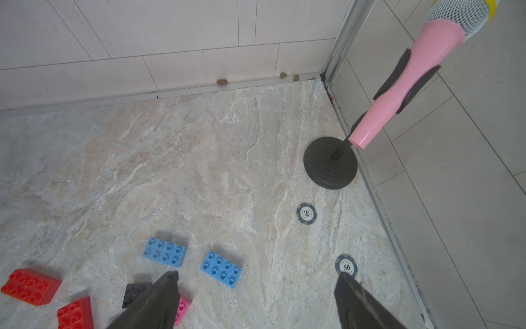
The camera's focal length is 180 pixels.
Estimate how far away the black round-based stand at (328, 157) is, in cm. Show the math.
Real size: about 11.3 cm
Edge pixels: (321, 137), (339, 188)
Size in pixels = sqrt((339 - 321)^2 + (188 - 137)^2) = 54 px
Depth = focal length * real size / size in pixels = 180 * 11.3 / 54 = 37.7 cm
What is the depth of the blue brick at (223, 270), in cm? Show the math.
Real size: about 6.3 cm
Edge pixels: (204, 259), (238, 279)
Size in pixels = sqrt((238 - 204)^2 + (279 - 259)^2) = 39 px
Depth = focal length * real size / size in pixels = 180 * 6.3 / 39 = 29.1 cm
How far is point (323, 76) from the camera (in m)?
0.523
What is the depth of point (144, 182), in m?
0.373
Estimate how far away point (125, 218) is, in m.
0.347
